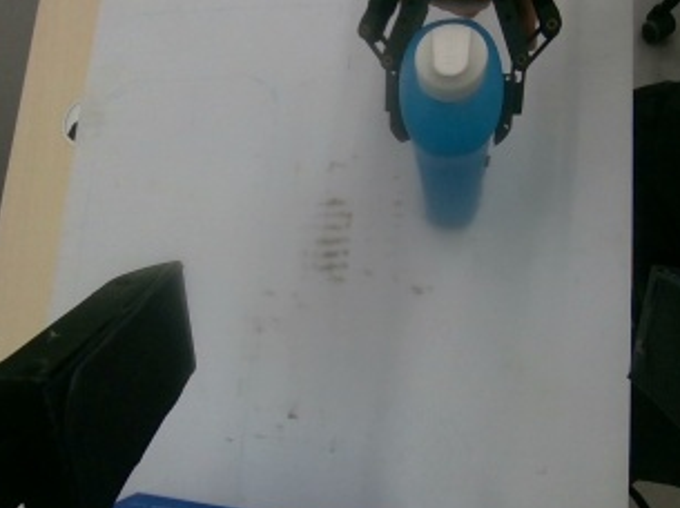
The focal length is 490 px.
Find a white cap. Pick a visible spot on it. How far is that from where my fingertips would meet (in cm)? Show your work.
Where the fingertips would meet: at (405, 297), depth ≈ 11.4 cm
White cap: at (453, 47), depth ≈ 21.2 cm
Ahead = object depth - fingertip depth = 21.2 - 11.4 = 9.8 cm
Right of the fingertips ≈ 3.0 cm
Down from the fingertips ≈ -10.3 cm
Straight-line distance = √(ahead² + right² + down²) = √(9.8² + 3.0² + (-10.3)²) = 14.5 cm
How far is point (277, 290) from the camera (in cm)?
41.3
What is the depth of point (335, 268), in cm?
40.8
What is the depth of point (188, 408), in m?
0.409
